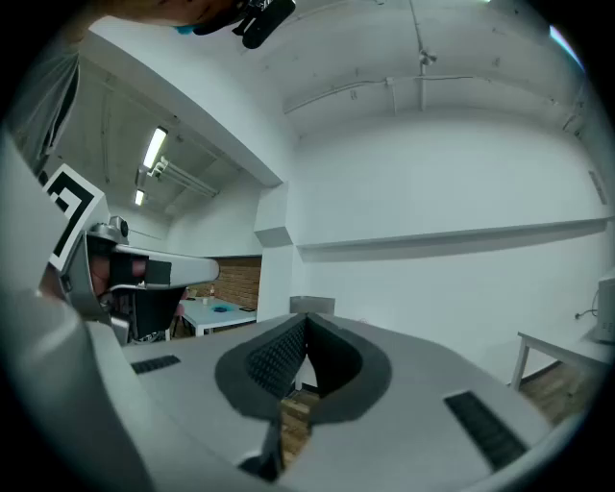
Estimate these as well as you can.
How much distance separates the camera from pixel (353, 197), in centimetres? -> 122
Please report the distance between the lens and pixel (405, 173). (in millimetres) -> 1037
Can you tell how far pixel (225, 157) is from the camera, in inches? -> 82
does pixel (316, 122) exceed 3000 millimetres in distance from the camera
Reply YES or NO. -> NO
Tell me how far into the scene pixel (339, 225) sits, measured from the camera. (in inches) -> 48
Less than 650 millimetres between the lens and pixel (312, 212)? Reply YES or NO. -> NO
